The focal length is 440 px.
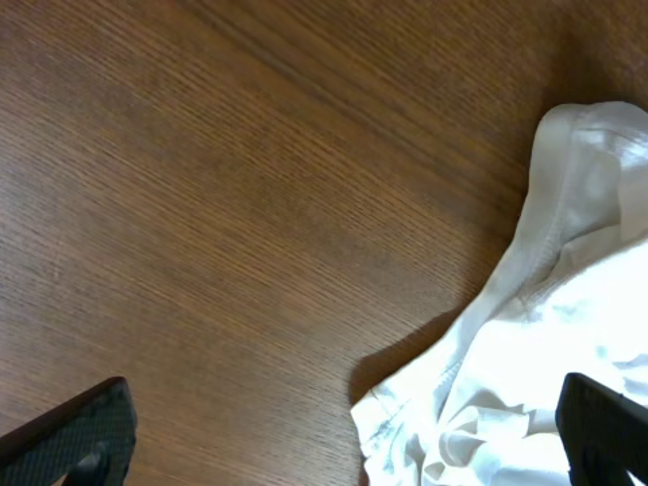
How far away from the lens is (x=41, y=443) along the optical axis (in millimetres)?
70

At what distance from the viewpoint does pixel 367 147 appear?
0.181 meters

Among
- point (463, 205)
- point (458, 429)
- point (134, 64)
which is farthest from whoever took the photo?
point (458, 429)

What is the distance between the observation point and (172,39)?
0.166 meters

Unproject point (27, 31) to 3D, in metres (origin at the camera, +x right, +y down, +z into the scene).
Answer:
(-0.106, -0.076, 0.163)

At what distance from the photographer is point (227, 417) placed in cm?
21.7

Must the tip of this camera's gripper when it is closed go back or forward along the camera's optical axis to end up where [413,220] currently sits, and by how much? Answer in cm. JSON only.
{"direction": "forward", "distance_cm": 9.6}

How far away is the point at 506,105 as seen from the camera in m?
0.179

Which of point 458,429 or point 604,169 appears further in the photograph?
point 458,429

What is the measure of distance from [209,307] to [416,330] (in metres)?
0.096

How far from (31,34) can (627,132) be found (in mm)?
228

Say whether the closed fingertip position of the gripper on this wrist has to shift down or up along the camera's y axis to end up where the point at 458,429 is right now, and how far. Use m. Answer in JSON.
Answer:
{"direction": "down", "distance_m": 0.059}

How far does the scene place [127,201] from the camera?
0.600ft

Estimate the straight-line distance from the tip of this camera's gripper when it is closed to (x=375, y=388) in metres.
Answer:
0.127

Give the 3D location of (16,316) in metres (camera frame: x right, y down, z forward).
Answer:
(-0.132, 0.032, 0.195)

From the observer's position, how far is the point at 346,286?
0.199 metres

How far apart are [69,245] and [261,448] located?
13.2 cm

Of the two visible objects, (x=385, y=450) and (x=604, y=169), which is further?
(x=385, y=450)

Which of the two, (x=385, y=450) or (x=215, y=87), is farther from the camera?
(x=385, y=450)

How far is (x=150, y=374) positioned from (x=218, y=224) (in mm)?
80

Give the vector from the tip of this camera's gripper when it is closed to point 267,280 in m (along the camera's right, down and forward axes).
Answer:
(-0.029, -0.018, 0.101)

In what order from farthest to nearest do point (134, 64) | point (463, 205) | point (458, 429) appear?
point (458, 429), point (463, 205), point (134, 64)

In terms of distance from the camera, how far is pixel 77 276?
191 mm

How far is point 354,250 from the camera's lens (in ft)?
0.636

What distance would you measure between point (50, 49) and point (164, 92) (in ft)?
0.135

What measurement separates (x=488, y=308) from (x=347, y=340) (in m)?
0.068

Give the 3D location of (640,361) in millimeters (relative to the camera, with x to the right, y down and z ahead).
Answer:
(157, 59, 206)
